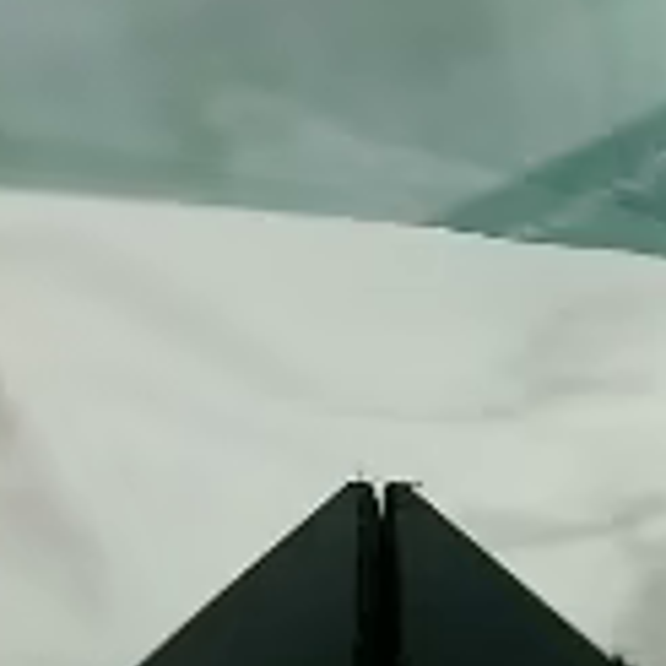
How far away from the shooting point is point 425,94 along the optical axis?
0.373m

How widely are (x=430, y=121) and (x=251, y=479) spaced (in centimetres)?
11.5

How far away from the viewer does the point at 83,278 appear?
0.327m

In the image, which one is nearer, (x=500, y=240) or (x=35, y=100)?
(x=35, y=100)

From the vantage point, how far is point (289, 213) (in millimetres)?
357

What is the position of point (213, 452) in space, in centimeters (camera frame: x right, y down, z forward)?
(-3.3, 3.3, 36.4)

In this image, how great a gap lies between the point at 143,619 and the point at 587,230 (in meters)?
0.187

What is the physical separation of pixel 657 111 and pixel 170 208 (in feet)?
0.600

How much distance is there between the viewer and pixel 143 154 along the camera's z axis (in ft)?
1.068

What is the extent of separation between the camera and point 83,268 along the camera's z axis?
0.326 metres

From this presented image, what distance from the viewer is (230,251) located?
0.350m

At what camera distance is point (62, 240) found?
320mm

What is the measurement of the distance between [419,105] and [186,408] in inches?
4.28

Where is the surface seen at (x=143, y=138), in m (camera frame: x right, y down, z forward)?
(-0.047, -0.048, 0.324)

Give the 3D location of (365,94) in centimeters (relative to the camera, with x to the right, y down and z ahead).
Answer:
(0.9, -6.6, 36.1)

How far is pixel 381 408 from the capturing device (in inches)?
15.56

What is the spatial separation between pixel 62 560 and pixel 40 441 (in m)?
0.035

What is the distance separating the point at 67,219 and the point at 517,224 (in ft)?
0.494

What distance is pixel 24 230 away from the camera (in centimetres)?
31.4
